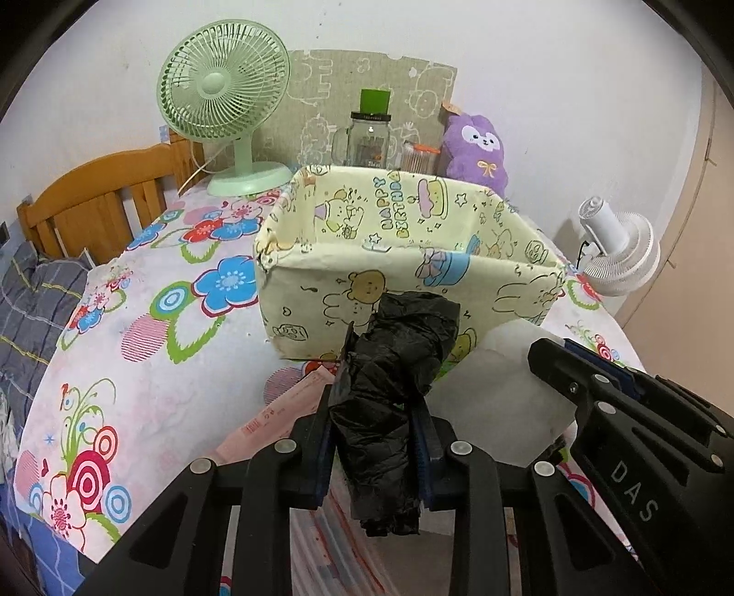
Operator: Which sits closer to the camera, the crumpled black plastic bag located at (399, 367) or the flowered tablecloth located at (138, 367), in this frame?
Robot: The crumpled black plastic bag.
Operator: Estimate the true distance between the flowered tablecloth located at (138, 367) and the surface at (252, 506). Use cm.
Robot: 21.0 centimetres.
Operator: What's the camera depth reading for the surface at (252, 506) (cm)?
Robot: 5.0 centimetres.
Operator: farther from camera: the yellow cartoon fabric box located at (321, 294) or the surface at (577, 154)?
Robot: The surface at (577, 154).
